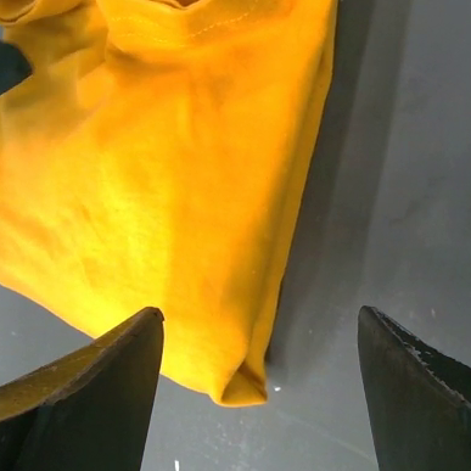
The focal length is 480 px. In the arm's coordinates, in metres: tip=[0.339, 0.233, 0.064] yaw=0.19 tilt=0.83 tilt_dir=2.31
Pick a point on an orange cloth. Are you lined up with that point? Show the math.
Orange cloth: pixel (145, 163)
Going straight down, the gripper lands at: (320, 282)
Gap right in the picture ≈ -0.049 m
Gap up in the picture ≈ 0.046 m
Picture right, in the arm's axes = (cos(yaw), sin(yaw)) = (cos(0.19), sin(0.19)) = (0.982, 0.189)
Picture up, in the arm's axes = (-sin(yaw), cos(yaw)) = (-0.189, 0.982)
Move = gap right × picture right + gap up × picture up = -0.049 × (0.982, 0.189) + 0.046 × (-0.189, 0.982) = (-0.057, 0.036) m
Target = tip + move = (0.339, 0.233) + (-0.057, 0.036) = (0.282, 0.269) m
Length of the move = √((-0.057)² + 0.036²) = 0.067 m
Lined up (within 0.02 m)? 0.067 ≥ 0.02, so no
